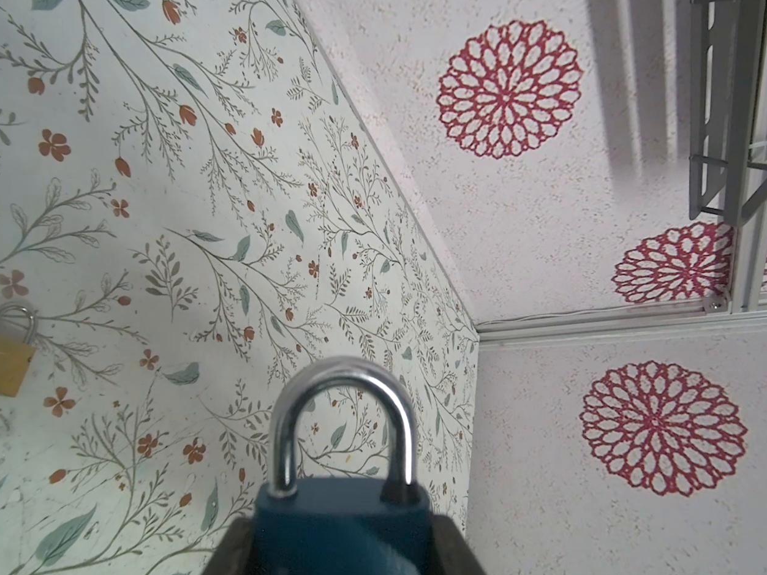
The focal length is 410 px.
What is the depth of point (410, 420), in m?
0.090
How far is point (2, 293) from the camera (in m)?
0.210
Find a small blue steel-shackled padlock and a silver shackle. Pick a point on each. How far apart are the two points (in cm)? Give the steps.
Small blue steel-shackled padlock: pixel (340, 533), depth ≈ 8.5 cm
Silver shackle: pixel (345, 370), depth ≈ 8.8 cm
Gap in the image plane ≈ 3.1 cm
Depth gap = 8.8 − 8.5 = 0.3 cm
Distance = √(gap in the image plane² + depth gap²) = √(3.1² + 0.3²) = 3.1 cm
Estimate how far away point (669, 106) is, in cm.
48.3
